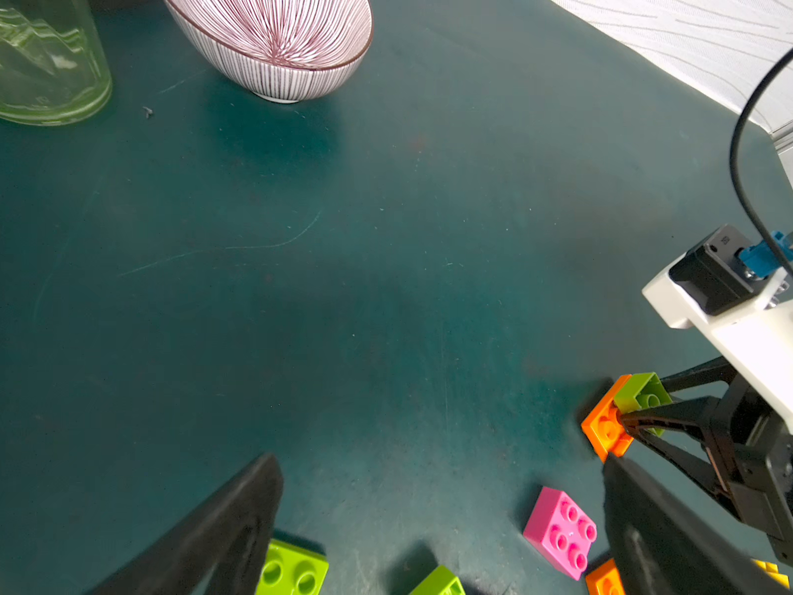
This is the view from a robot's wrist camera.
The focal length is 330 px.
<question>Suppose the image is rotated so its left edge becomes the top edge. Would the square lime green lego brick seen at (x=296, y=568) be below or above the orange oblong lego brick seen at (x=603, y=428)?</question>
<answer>above</answer>
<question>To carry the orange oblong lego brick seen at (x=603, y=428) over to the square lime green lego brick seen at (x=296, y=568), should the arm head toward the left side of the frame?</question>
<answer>yes</answer>
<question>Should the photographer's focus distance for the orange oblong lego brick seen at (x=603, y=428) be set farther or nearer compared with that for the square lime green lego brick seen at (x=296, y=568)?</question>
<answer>farther</answer>
